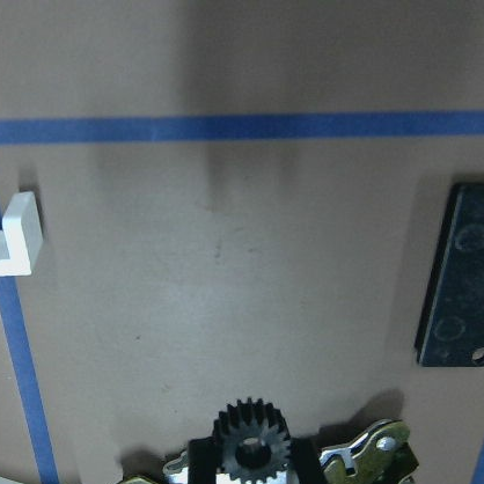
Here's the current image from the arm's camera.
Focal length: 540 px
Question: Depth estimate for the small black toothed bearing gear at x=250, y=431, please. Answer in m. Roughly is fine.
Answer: It's about 0.15 m away.

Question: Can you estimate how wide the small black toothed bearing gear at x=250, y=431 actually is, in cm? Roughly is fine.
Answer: Looks like 2 cm.

